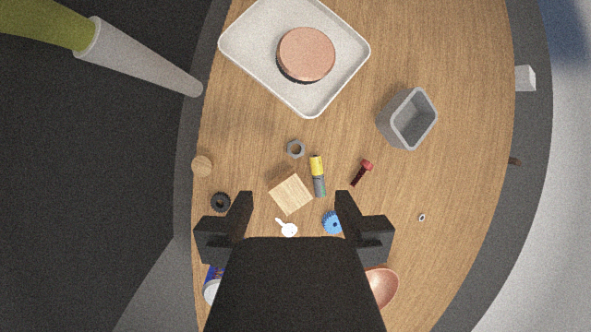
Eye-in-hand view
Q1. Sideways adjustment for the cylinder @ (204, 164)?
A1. 122 mm left.

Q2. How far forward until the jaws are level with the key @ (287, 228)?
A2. Around 148 mm.

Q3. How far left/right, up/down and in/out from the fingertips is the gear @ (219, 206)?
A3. 117 mm left; 77 mm down; 133 mm forward.

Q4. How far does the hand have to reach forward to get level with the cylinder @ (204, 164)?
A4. Around 111 mm.

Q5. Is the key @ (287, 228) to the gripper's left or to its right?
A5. Left.

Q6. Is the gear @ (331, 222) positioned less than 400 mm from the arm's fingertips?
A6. Yep.

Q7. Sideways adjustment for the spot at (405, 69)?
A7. 206 mm right.

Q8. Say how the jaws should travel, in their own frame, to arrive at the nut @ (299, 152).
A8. 9 mm right; 2 mm up; 156 mm forward.

